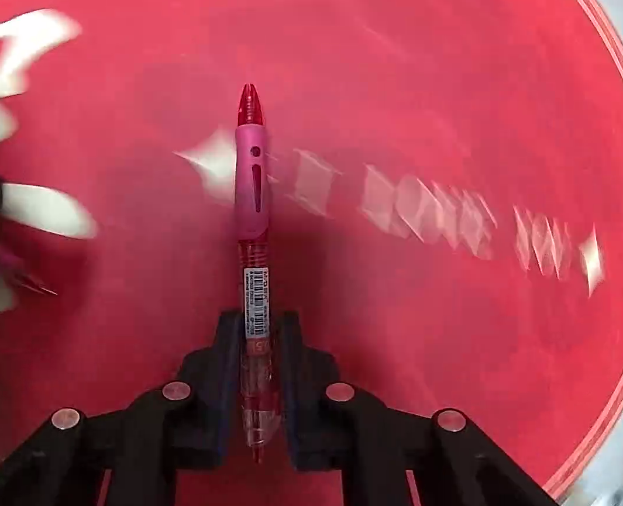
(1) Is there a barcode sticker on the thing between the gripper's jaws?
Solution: Yes, there is a barcode sticker on it.
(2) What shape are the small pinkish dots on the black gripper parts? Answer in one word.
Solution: Round
(3) Give the depth of the red round mat at pixel x=431, y=34 relative to the camera. (in cm) Digits only.
Solution: 13.6
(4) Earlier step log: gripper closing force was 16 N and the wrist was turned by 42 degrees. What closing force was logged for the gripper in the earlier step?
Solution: 16 N
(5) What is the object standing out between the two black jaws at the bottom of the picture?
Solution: It is a pink pen with a clear lower barrel.
(6) Of pixel x=30, y=315 and pixel x=463, y=102, which lies nearer to the camera?
Solution: pixel x=30, y=315
